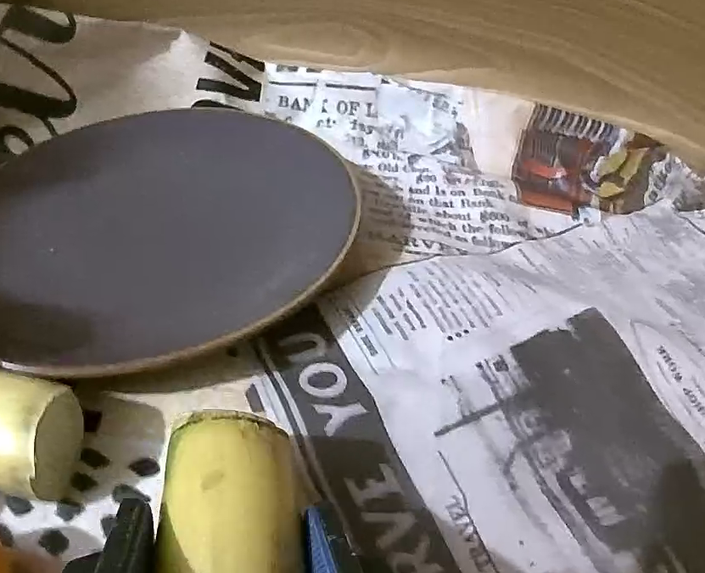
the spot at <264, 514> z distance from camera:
0.092 meters
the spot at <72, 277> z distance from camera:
0.193 meters
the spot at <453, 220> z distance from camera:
0.266 meters
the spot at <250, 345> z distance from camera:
0.177 meters
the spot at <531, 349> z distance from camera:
0.189 meters
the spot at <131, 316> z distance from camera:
0.177 meters
